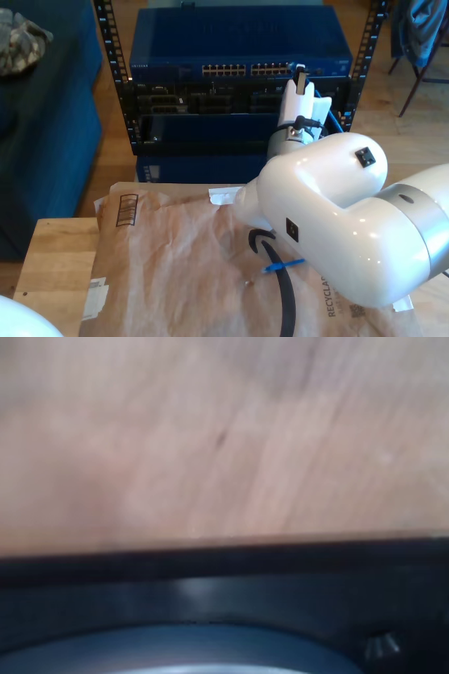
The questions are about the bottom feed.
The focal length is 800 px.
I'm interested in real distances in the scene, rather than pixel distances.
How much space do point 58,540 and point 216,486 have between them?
0.027 metres

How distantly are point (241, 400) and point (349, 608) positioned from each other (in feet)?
0.182

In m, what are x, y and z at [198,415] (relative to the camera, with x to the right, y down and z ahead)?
(-0.004, -0.013, 0.113)

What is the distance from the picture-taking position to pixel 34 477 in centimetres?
11.4

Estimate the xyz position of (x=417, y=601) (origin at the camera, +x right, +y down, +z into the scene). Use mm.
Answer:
(36, 18, 155)

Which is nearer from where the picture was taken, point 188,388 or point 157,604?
point 188,388

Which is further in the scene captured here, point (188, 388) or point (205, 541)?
point (205, 541)

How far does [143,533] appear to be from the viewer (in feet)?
0.427

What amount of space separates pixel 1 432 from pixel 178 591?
0.143 feet

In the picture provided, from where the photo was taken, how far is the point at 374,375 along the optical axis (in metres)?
0.116

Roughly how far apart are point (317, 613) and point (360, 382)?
0.050 meters

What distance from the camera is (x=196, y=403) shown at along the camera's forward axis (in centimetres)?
11.1

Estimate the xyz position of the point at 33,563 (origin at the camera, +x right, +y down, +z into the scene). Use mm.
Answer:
(-31, 9, 127)

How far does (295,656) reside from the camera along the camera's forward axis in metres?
0.145

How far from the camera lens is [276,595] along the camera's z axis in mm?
142

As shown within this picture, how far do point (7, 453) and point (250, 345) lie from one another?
36 millimetres

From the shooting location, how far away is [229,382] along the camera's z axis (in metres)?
0.110

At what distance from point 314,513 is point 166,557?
2.6 centimetres

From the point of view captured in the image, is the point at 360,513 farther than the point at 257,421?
Yes

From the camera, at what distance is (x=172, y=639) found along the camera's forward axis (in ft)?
0.439

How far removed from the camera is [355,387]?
0.116 meters
